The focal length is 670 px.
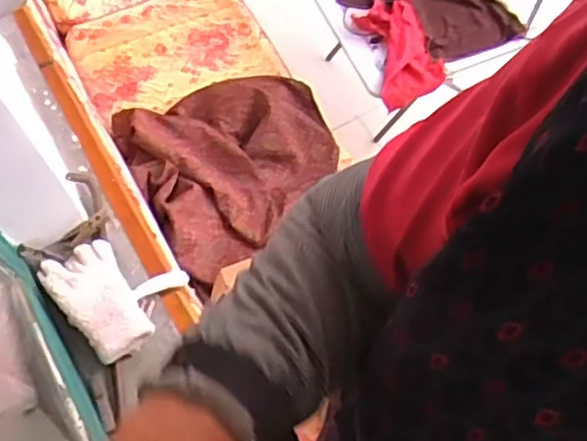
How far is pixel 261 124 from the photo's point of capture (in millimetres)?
1656

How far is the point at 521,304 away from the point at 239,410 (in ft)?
0.519

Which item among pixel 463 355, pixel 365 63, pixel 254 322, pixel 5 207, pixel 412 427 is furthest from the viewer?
pixel 365 63

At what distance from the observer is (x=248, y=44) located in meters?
1.845

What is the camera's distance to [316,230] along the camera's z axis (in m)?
0.427

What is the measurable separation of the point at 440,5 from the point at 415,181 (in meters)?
1.463

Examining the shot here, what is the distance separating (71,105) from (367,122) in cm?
115.9

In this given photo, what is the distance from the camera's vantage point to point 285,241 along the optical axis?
420mm

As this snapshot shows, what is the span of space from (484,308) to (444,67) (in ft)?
4.699

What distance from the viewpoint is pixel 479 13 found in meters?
1.663

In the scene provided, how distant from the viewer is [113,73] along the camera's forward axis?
1.772 m

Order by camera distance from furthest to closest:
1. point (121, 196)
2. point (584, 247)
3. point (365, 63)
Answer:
point (365, 63), point (121, 196), point (584, 247)

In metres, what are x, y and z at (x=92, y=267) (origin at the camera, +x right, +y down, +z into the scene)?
(-0.260, 0.061, 0.879)

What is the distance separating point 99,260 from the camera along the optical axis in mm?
891

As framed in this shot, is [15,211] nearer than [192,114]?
Yes

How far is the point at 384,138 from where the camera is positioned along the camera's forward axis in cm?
210.5

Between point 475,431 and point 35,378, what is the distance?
60.8 centimetres

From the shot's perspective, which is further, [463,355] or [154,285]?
[154,285]

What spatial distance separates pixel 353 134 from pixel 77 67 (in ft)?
2.701

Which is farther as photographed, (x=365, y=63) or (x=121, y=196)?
(x=365, y=63)

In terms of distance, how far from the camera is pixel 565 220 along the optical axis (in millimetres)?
253

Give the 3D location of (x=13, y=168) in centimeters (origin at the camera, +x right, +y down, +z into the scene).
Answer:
(-31.2, -5.8, 75.1)

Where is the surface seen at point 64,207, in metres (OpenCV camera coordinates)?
(-0.294, -0.017, 0.870)
